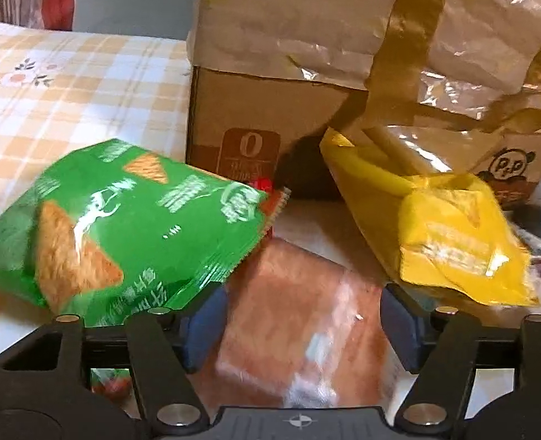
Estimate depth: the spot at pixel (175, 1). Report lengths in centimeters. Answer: 118.8
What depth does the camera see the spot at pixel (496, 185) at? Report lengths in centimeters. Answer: 30.0
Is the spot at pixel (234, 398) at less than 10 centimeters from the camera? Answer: No.
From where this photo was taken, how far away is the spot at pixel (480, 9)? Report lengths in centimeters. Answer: 19.2
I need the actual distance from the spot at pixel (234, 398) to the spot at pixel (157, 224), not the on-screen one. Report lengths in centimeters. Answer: 7.3
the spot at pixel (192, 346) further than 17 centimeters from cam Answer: No.
